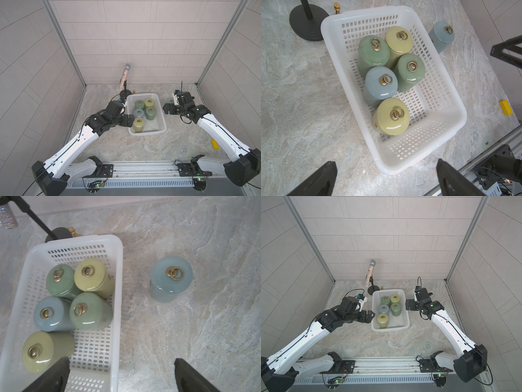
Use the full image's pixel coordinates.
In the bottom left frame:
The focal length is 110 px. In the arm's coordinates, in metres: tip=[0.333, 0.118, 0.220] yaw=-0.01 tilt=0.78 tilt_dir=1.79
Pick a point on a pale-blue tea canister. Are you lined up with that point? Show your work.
Pale-blue tea canister: at (171, 280)
Spot straight below the gripper: (139, 343)
Error right in the picture ≈ 0.075 m
Error up in the picture ≈ 0.118 m
Picture right, in the arm's axes = (cos(yaw), sin(yaw)) = (cos(-0.01), sin(-0.01)) = (1.000, -0.010)
Picture up, in the arm's axes = (-sin(yaw), cos(yaw)) = (0.010, 1.000)
Move = error right × picture right + error up × picture up = 0.075 × (1.000, -0.010) + 0.118 × (0.010, 1.000) = (0.076, 0.117) m
Target = tip + move = (0.333, 0.118) + (0.076, 0.117) = (0.409, 0.235) m
Distance to move = √(0.076² + 0.117²) = 0.140 m
Lined up (within 0.02 m)? 0.140 ≥ 0.02, so no
